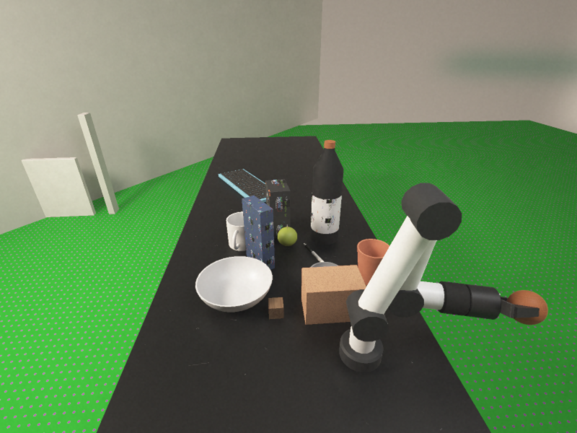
In this image, the depth of the bowl at (x=234, y=283) is roughly 31.8 inches.
The box at (x=279, y=203) and the bowl at (x=234, y=283) sit about 10.9 inches from each other.
In this image, the depth of the ball at (x=529, y=302) is roughly 21.4 inches.
Looking through the camera, the keyboard at (x=245, y=183) is about 53.4 inches away.
Comparing how far point (x=393, y=268) and the box at (x=279, y=203) are from the camera, the farther is the box at (x=279, y=203).
